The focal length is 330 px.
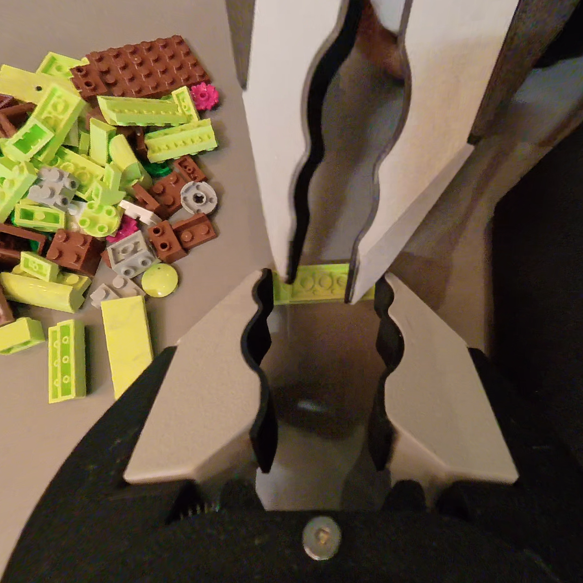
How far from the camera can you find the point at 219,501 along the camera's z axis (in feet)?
0.22

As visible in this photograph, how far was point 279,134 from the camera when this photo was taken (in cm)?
10.7

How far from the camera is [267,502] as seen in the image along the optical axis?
129mm

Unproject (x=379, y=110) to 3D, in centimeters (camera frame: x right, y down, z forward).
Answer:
(4.7, -9.4, 17.4)

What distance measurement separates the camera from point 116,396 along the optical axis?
13.9 cm

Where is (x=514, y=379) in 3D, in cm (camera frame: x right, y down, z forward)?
(8.8, 3.5, 11.8)

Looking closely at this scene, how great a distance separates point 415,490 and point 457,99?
0.312 ft

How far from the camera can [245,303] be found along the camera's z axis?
113 millimetres

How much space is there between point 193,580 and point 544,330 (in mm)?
132

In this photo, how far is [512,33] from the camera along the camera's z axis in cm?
7.9

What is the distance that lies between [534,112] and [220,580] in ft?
0.74

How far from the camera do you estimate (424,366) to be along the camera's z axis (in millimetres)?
83

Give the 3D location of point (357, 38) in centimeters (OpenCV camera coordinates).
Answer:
(3.1, -11.1, 15.0)

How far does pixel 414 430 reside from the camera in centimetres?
6.6

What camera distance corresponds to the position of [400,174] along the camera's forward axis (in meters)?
0.10

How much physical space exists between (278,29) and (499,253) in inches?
4.70

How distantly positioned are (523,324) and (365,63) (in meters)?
0.16
